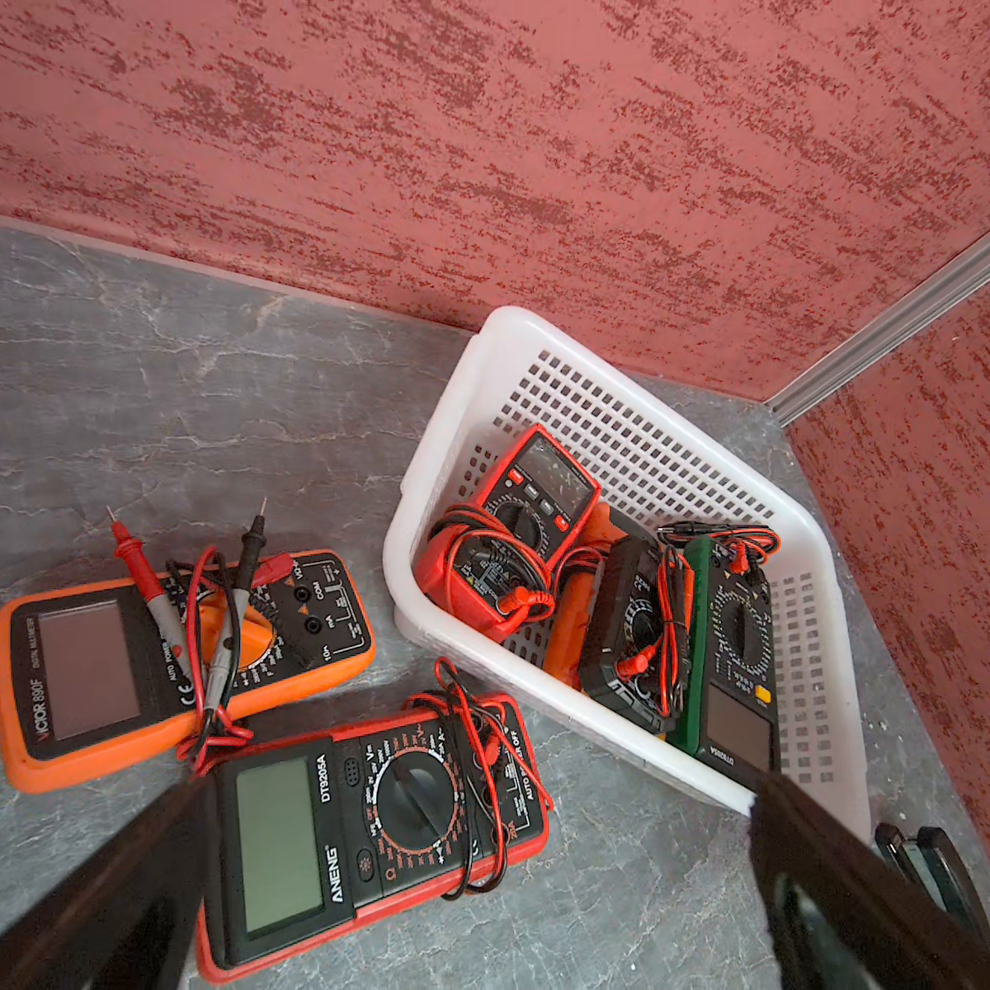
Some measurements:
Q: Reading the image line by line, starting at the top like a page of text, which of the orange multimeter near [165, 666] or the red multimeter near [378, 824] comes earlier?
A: the orange multimeter
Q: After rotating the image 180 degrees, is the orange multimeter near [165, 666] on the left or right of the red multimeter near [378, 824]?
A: right
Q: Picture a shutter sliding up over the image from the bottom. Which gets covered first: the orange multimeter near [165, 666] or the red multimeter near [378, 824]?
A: the red multimeter
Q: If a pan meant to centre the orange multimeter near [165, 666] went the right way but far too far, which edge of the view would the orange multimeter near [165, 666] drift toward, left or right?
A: right
